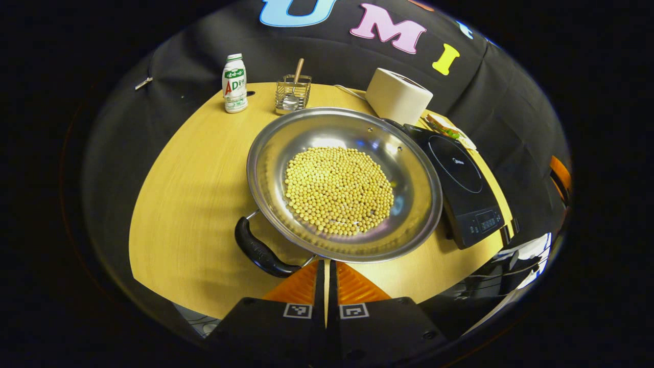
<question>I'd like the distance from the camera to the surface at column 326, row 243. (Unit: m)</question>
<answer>Around 0.178 meters.</answer>
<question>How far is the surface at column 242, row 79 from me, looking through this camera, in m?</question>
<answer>I'd say 0.278 meters.</answer>
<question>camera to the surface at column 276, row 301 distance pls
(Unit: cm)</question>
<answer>Looks like 6.6 centimeters.</answer>
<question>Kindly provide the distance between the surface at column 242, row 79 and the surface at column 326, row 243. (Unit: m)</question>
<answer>Straight line: 0.440 meters.</answer>
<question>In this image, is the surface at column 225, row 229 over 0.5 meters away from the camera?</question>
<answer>No.</answer>
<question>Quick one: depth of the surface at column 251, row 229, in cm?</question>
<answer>19.7 centimeters or so.</answer>
